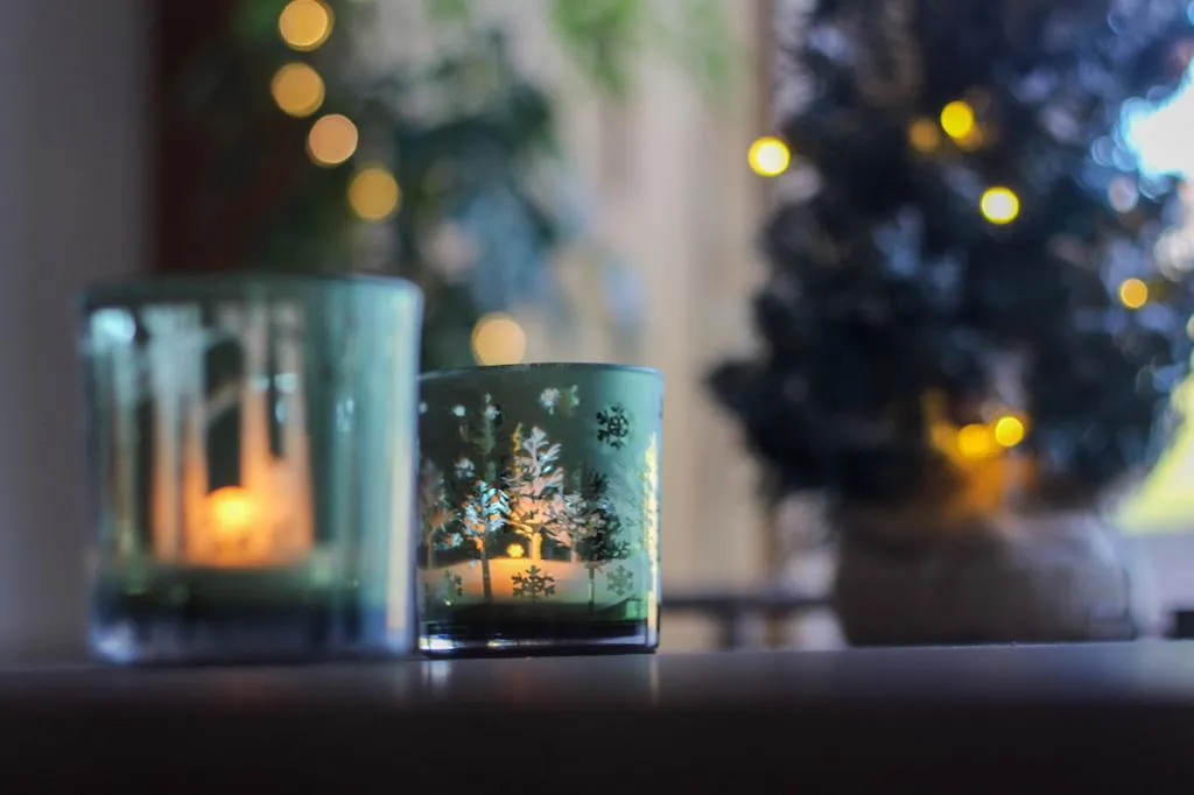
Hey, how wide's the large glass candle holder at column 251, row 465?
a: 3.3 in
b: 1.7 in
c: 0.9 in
a
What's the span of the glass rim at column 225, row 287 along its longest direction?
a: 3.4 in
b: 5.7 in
a
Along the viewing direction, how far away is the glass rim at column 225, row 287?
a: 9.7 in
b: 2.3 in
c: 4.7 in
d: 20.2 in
d
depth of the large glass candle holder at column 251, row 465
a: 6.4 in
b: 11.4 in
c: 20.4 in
c
